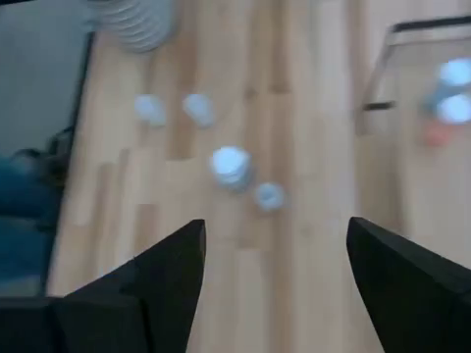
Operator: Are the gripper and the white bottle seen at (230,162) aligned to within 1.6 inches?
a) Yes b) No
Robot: b
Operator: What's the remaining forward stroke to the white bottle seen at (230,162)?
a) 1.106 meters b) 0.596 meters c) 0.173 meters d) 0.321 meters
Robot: d
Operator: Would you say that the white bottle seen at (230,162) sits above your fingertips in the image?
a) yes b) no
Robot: a
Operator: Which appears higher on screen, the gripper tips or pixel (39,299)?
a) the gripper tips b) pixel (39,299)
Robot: a
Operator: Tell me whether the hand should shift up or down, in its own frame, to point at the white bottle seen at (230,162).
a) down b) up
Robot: a
